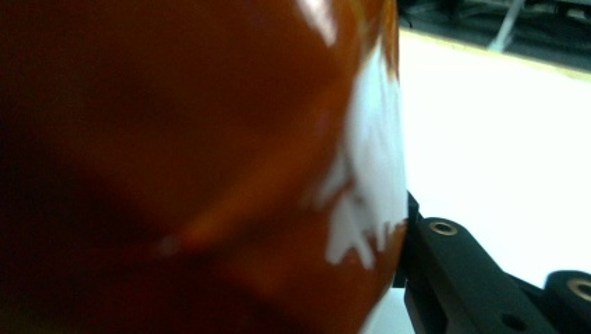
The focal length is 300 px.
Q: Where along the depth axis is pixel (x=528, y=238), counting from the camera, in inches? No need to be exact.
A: 9 in
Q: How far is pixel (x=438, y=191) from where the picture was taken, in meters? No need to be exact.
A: 0.26 m
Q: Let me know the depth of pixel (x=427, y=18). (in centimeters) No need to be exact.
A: 175 cm
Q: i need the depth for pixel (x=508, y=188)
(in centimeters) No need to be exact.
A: 26 cm
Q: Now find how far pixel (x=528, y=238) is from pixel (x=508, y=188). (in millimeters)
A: 48 mm
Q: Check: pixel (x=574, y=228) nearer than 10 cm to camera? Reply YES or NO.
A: NO
